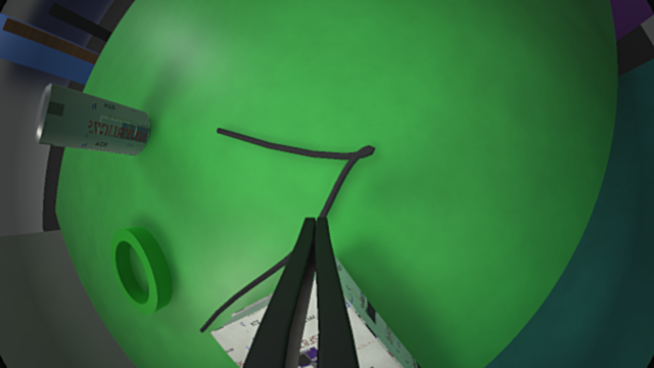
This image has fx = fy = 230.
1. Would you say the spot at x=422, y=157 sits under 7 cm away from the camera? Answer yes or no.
No
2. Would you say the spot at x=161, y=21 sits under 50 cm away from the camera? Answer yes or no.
Yes
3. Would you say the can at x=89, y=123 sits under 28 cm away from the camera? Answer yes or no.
Yes
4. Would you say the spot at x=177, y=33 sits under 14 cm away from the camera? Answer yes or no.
No
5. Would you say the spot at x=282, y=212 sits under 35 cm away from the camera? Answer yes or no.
Yes
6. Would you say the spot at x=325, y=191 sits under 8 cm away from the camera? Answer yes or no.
No
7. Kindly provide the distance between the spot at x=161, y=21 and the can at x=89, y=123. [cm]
About 20 cm
